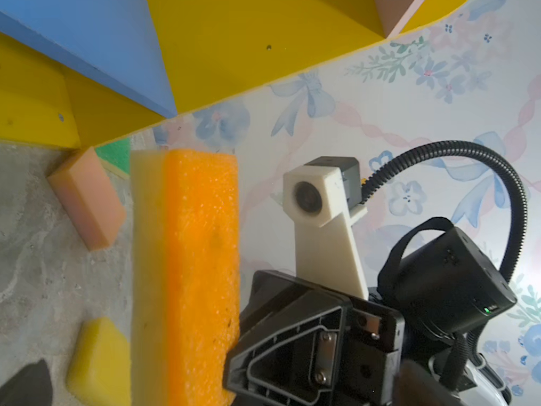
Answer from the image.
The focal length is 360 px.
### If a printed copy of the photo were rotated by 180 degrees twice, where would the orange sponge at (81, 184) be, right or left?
left

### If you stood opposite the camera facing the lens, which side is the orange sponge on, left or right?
right

